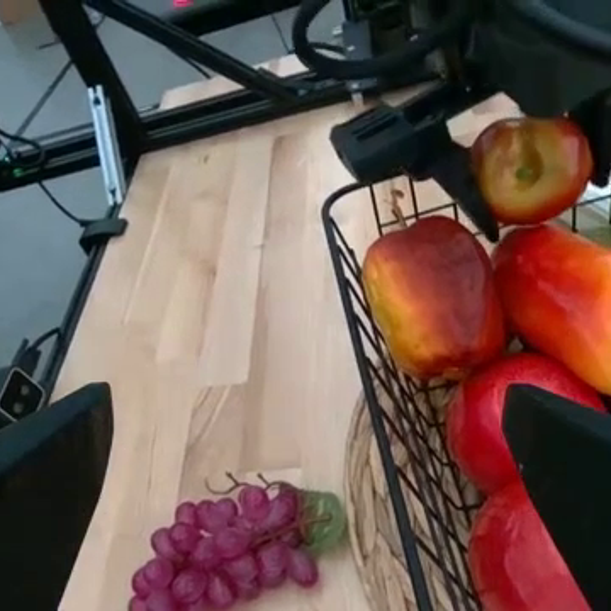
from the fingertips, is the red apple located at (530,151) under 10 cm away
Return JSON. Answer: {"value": false}
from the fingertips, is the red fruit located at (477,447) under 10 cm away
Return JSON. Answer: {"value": false}
